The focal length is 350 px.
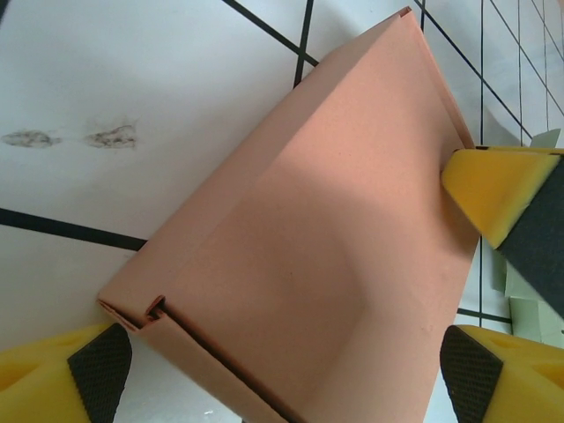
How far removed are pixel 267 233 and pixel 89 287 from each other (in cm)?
5.2

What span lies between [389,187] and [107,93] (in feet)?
0.315

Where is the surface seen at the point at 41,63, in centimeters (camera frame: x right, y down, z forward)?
(-6.5, -4.1, 9.4)

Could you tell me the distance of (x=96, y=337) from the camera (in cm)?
8.1

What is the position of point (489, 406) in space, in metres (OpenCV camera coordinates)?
(0.045, 0.041, 0.074)

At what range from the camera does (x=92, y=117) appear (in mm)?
101

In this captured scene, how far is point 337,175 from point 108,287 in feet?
0.240

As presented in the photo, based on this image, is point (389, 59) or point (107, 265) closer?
point (107, 265)

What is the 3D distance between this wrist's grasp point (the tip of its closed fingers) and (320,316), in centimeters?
1.2

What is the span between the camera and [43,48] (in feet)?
0.310

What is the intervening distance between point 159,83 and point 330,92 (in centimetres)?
5.6

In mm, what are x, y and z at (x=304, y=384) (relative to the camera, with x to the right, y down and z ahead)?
(6, 45, 91)

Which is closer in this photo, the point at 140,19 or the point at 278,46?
the point at 140,19

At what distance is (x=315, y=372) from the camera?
9.4 cm

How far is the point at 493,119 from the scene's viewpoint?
0.310m

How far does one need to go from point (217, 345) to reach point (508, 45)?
0.429 metres

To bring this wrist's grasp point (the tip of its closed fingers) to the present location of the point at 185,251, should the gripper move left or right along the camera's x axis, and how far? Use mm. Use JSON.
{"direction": "left", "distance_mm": 23}

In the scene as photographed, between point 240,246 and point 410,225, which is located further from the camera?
point 410,225

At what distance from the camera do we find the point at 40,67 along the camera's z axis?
93 millimetres

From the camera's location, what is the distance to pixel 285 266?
9.1cm

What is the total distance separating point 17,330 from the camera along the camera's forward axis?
0.085 metres

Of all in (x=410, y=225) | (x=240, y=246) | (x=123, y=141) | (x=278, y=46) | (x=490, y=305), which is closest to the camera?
(x=240, y=246)

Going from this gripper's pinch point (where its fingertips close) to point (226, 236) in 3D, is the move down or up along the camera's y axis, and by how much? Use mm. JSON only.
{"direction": "up", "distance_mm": 29}

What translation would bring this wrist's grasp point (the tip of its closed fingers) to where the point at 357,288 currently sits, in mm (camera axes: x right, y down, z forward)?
(22, -11, 14)

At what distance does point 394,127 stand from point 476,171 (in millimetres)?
36

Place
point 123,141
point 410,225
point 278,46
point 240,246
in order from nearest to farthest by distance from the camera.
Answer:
1. point 240,246
2. point 123,141
3. point 410,225
4. point 278,46

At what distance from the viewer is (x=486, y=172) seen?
0.127m
